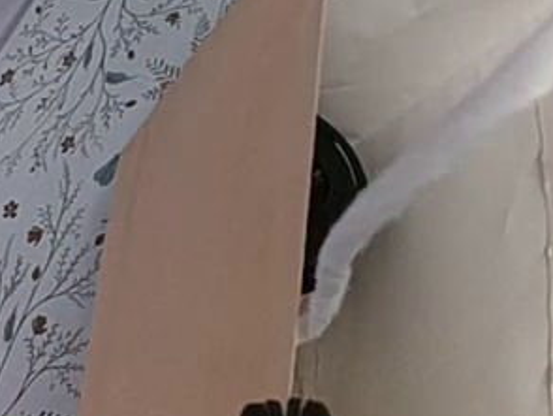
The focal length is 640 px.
[INFO] camera-to-spot at pixel (121, 132) distance (meters): 0.494
[INFO] sensor-to-spot at pixel (0, 51) distance (meters): 0.587
[INFO] Distance (the spot at pixel (115, 4), the spot at pixel (121, 132)) (meters): 0.141
[INFO] the spot at pixel (94, 121) distance from the spot at pixel (0, 51) (meters): 0.171
[INFO] 3D dist the spot at pixel (63, 42) to the spot at pixel (74, 68) (meters): 0.040
[INFO] depth to the spot at pixel (94, 121) (meters): 0.507
[INFO] the spot at pixel (74, 68) observed depth (meters): 0.539
[INFO] the spot at pixel (63, 42) distance from lens (meters): 0.558
